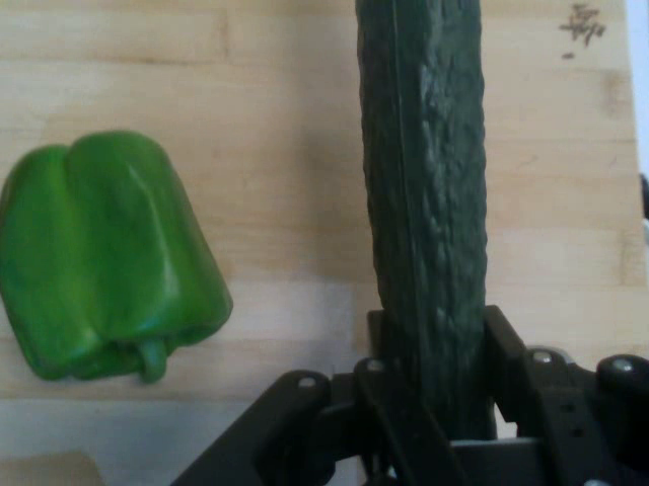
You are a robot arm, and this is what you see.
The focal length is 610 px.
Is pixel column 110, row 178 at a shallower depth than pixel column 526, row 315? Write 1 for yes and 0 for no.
1
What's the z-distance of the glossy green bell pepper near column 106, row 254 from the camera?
20.3 cm
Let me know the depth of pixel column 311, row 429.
12.9 cm
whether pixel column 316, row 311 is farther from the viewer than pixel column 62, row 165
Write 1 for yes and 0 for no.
1
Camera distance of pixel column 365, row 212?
26.0 cm
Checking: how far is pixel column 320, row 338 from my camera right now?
25.1 cm
